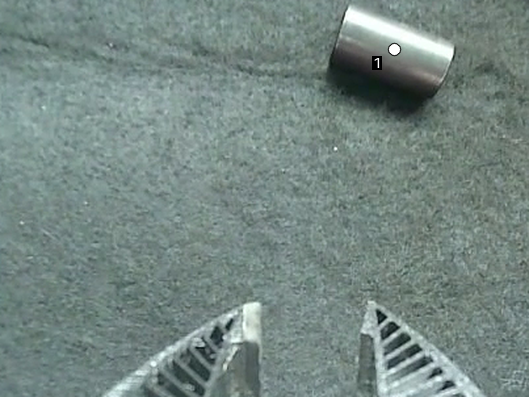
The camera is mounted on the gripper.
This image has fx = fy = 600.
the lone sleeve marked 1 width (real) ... 0.017 meters.
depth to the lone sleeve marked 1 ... 0.168 meters.
